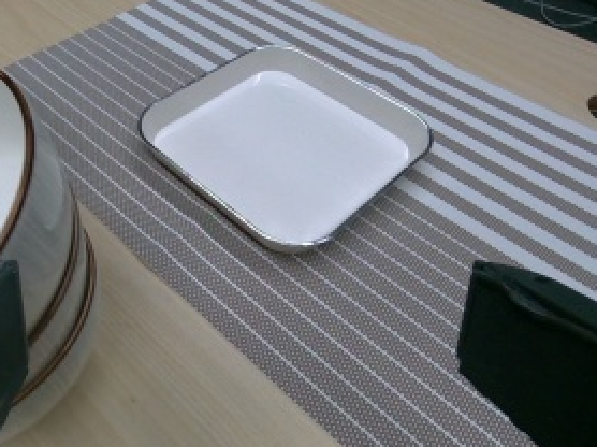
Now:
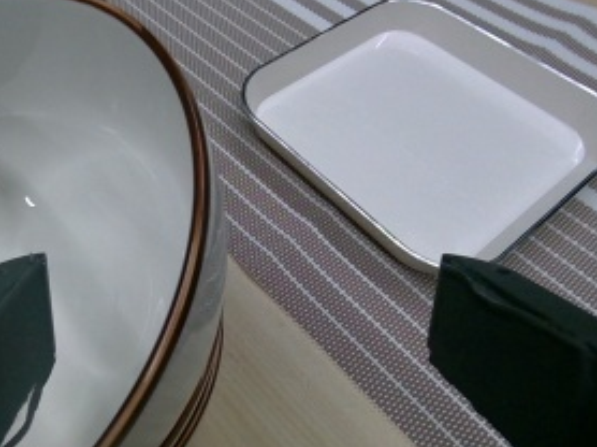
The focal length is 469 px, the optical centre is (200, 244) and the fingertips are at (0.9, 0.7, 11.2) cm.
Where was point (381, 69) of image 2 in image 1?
[258, 101]
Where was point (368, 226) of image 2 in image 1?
[239, 222]
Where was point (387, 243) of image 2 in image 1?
[252, 232]
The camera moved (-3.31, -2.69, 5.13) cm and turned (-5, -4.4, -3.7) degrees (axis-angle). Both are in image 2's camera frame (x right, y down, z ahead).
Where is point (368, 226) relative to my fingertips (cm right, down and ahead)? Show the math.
In image 1: (239, 222)
Lens distortion: small
Without the rotation = (239, 222) rotated by (5, 4.4, 3.7) degrees = (279, 184)
Disparity in x = 279 − 368 = -89 px
Pixels from centre = 279 − 200 = 79 px
Depth = (focal length × move right − pixels from centre × move ahead) ÷ disparity = (469 × (-3.31) − 79 × 5.13) ÷ (-89) = (-1552.39 − 405.27) ÷ (-89) = -1957.66 ÷ (-89) = 22.0 cm
Right of the camera = (x − centre x) × depth ÷ focal length = (368 − 200) × 22.0 ÷ 469 = 7.9 cm
Down from the camera = (y − centre y) × depth ÷ focal length = (226 − 244) × 22.0 ÷ 469 = -0.8 cm
From the fingertips = (right, down, depth) − fingertips = (7.9, -0.8, 22.0) − (0.9, 0.7, 11.2) = (7.0, -1.5, 10.8) cm
Between the fingers? no
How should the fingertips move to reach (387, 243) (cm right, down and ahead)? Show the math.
In image 1: (252, 232)
Lens distortion: small
Without the rotation = (252, 232) rotated by (5, 4.4, 3.7) degrees = (291, 195)
Disparity in x = 291 − 387 = -96 px
Pixels from centre = 291 − 200 = 91 px
Depth = (focal length × move right − pixels from centre × move ahead) ÷ disparity = (469 × (-3.31) − 91 × 5.13) ÷ (-96) = (-1552.39 − 466.83) ÷ (-96) = -2019.22 ÷ (-96) = 21.0 cm
Right of the camera = (x − centre x) × depth ÷ focal length = (387 − 200) × 21.0 ÷ 469 = 8.4 cm
Down from the camera = (y − centre y) × depth ÷ focal length = (243 − 244) × 21.0 ÷ 469 = 0.0 cm
From the fingertips = (right, down, depth) − fingertips = (8.4, 0.0, 21.0) − (0.9, 0.7, 11.2) = (7.5, -0.7, 9.8) cm
Between the fingers? no
